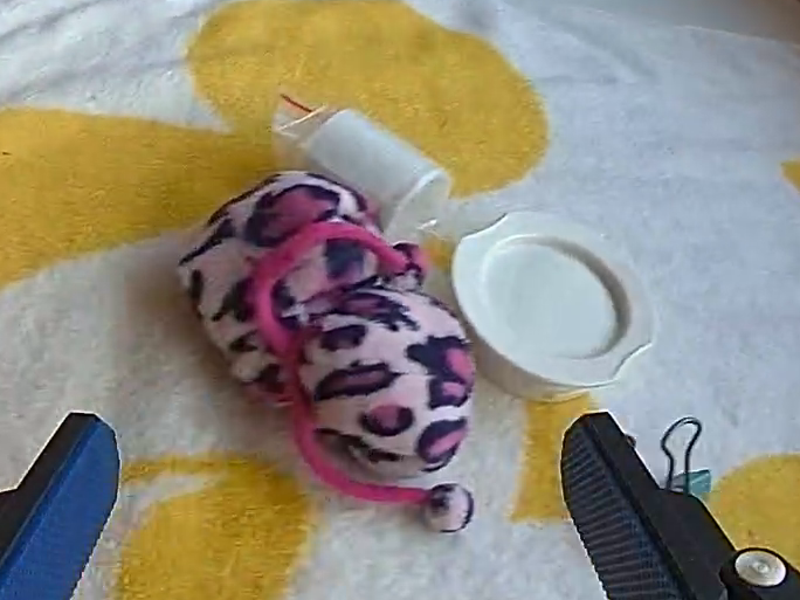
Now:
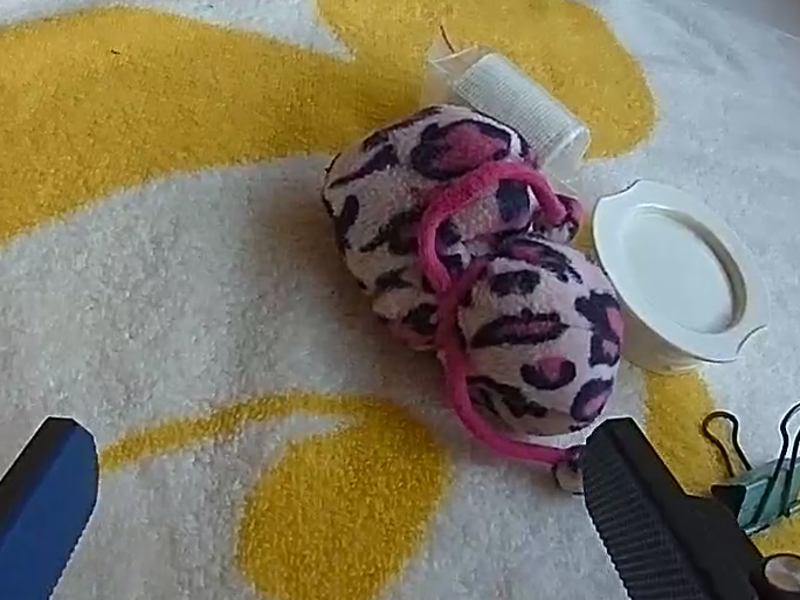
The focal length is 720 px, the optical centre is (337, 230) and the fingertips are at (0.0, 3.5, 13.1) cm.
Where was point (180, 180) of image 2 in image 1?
[63, 268]
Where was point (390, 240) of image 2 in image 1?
[234, 308]
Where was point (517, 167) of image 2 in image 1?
[341, 226]
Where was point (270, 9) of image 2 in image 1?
[151, 92]
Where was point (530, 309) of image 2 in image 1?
[359, 361]
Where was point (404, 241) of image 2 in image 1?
[246, 307]
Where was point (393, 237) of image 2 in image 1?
[237, 305]
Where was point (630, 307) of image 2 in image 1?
[489, 344]
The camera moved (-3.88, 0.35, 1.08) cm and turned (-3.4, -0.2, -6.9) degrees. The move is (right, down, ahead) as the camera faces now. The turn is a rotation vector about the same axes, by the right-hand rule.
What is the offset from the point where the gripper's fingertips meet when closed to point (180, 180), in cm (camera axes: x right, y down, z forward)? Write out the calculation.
Match in image 1: (63, 268)
Lens distortion: too large to triangulate
Estimated depth: about 19.5 cm
Right of the camera = (x - centre x) * depth / focal length = (180 - 337) * 19.5 / 720 = -4.3 cm
Down from the camera = (y - centre y) * depth / focal length = (180 - 230) * 19.5 / 720 = -1.4 cm
From the fingertips = (right, down, depth) - fingertips = (-4.3, -1.4, 19.5) - (0.0, 3.5, 13.1) = (-4.3, -4.9, 6.4) cm
Between the fingers? no
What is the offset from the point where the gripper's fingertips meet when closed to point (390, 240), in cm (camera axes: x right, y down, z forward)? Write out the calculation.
Match in image 1: (234, 308)
Lens distortion: small
Without the rotation = (234, 308) rotated by (3.4, 0.2, 6.9) degrees = (231, 252)
Disparity in x = 231 - 390 = -159 px
Pixels from centre = 231 - 337 = -106 px
Depth = (focal length * move right - pixels from centre * move ahead) / disparity = (720 * (-3.88) - (-106) * 1.08) / (-159) = (-2793.6 - (-114.48)) / (-159) = -2679.12 / (-159) = 16.8 cm
Right of the camera = (x - centre x) * depth / focal length = (390 - 337) * 16.8 / 720 = 1.2 cm
Down from the camera = (y - centre y) * depth / focal length = (240 - 230) * 16.8 / 720 = 0.2 cm
From the fingertips = (right, down, depth) - fingertips = (1.2, 0.2, 16.8) - (0.0, 3.5, 13.1) = (1.2, -3.3, 3.7) cm
Between the fingers? no
